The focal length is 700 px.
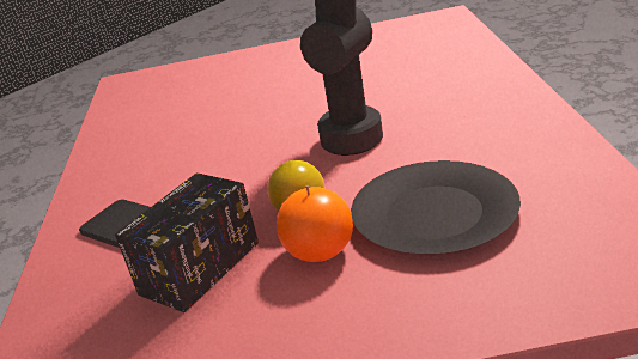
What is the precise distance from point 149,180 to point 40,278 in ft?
0.667

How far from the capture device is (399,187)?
773 mm

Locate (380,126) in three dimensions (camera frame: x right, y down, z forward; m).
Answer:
(0.076, -0.067, 0.873)

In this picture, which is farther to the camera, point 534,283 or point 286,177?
point 286,177

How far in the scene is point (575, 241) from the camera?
659mm

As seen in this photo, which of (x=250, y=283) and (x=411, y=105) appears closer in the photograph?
(x=250, y=283)

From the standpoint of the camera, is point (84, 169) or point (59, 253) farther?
point (84, 169)

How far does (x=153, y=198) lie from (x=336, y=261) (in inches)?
11.18

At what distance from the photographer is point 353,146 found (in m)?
0.859

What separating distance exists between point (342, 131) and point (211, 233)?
25.3 cm

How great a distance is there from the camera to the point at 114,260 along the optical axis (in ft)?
2.471

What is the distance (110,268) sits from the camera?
74.1cm

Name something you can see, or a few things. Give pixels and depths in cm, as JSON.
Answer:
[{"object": "box", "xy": [188, 241], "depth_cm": 64.5}, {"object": "plate", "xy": [436, 207], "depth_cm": 73.5}]

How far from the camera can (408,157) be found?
33.17 inches

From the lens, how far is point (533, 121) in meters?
0.869

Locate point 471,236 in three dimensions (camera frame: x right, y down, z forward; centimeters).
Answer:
(14.6, 5.5, 67.2)

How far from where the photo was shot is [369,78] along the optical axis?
41.96 inches

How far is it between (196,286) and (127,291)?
3.38 inches
